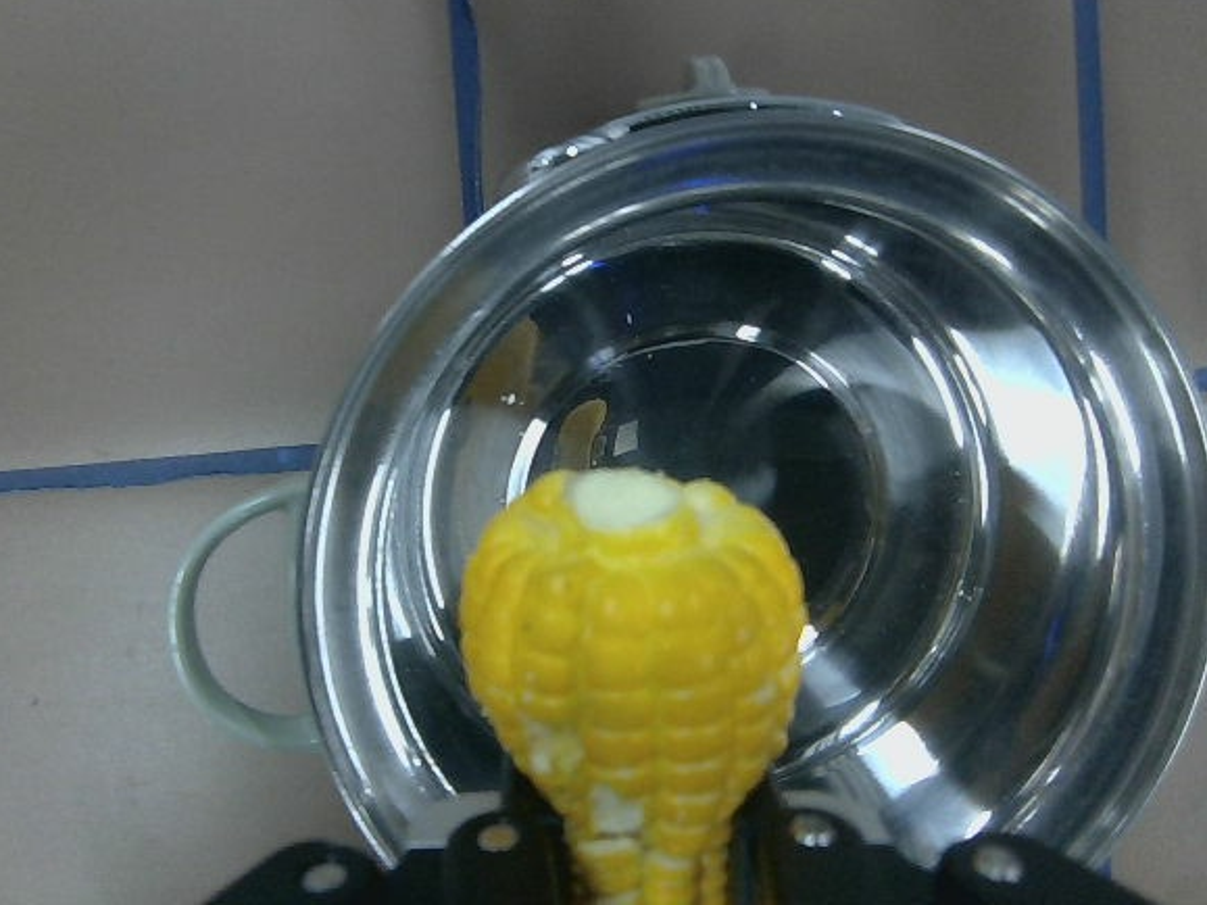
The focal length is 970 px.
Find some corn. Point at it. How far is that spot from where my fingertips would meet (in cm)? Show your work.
Where the fingertips would meet: pixel (624, 755), depth ≈ 16.0 cm
Corn: pixel (634, 601), depth ≈ 11.5 cm
Ahead = object depth - fingertip depth = 11.5 - 16.0 = -4.5 cm
Right of the fingertips ≈ -0.2 cm
Down from the fingertips ≈ -3.4 cm
Distance = √(ahead² + right² + down²) = √((-4.5)² + (-0.2)² + (-3.4)²) = 5.6 cm
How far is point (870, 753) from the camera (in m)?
0.32
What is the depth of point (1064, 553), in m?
0.28
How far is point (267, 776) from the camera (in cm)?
38.5
